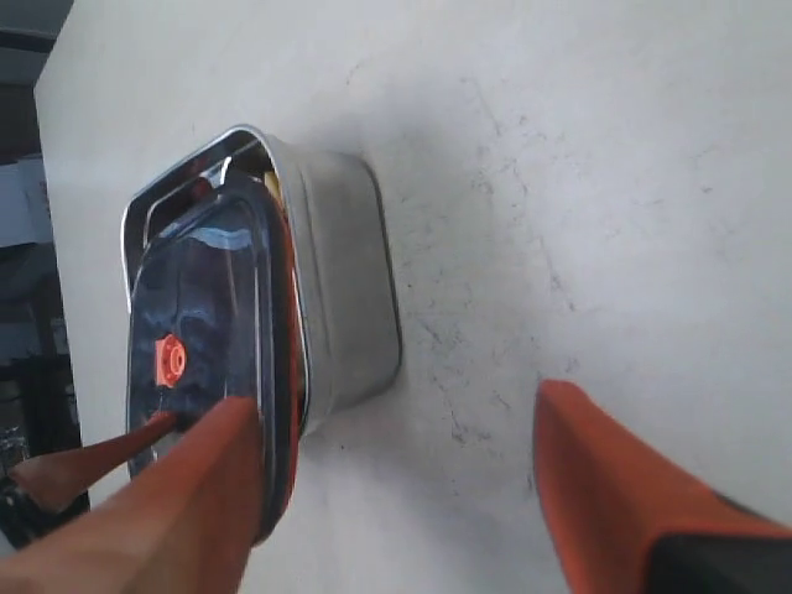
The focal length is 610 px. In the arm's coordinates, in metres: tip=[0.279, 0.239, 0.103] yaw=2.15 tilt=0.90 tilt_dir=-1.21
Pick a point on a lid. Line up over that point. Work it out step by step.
Lid: at (213, 333)
Where the gripper would land: (685, 340)
Offset right in the image ≈ -0.168 m
Offset up in the image ≈ -0.024 m
Image right, in the arm's axes = (cos(yaw), sin(yaw)) = (cos(2.15), sin(2.15)) = (-0.547, 0.837)
Image up, in the arm's axes = (-sin(yaw), cos(yaw)) = (-0.837, -0.547)
Move = offset right × image right + offset up × image up = -0.168 × (-0.547, 0.837) + (-0.024) × (-0.837, -0.547) = (0.112, -0.127) m
Goal = tip + move = (0.279, 0.239) + (0.112, -0.127) = (0.391, 0.112) m
Distance to move = √(0.112² + (-0.127)²) = 0.169 m
Lined up already (within 0.02 m)? 0.169 ≥ 0.02, so no
